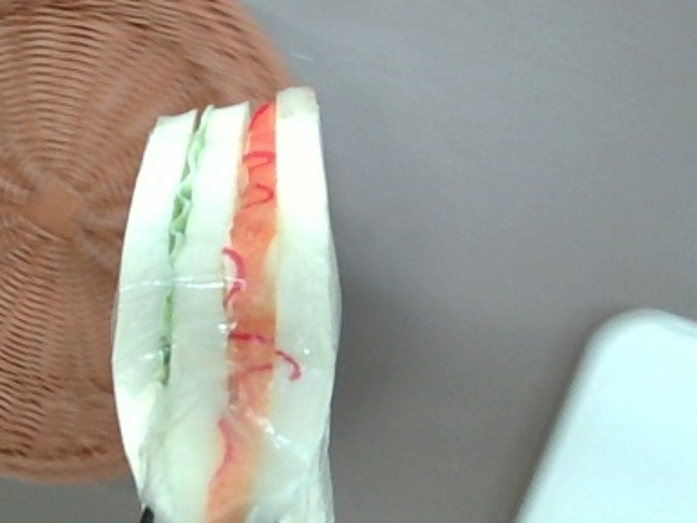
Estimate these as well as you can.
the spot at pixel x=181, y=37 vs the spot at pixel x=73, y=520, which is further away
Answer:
the spot at pixel x=73, y=520
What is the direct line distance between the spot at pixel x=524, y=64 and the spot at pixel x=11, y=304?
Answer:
12.6 inches
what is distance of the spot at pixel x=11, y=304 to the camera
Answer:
15.4 inches
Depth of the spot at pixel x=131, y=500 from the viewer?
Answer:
16.8 inches
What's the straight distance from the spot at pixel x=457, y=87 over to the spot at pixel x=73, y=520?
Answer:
13.9 inches
